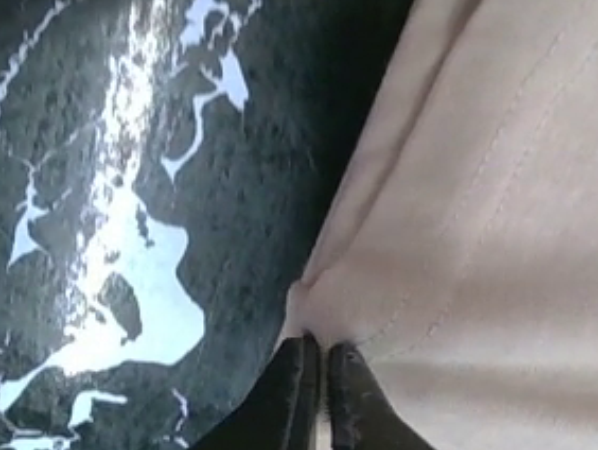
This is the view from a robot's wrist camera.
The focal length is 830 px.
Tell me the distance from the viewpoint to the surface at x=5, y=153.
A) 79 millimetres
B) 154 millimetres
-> B) 154 millimetres
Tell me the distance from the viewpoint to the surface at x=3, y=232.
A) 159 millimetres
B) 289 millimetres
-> A) 159 millimetres
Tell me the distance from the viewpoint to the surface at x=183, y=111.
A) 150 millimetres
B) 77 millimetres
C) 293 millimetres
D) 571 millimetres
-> A) 150 millimetres
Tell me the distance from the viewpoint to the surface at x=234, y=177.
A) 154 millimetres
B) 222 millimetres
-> A) 154 millimetres
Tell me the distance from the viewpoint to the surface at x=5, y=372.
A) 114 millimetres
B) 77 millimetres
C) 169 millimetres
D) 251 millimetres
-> C) 169 millimetres
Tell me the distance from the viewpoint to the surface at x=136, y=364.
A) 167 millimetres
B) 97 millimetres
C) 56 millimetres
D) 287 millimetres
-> A) 167 millimetres
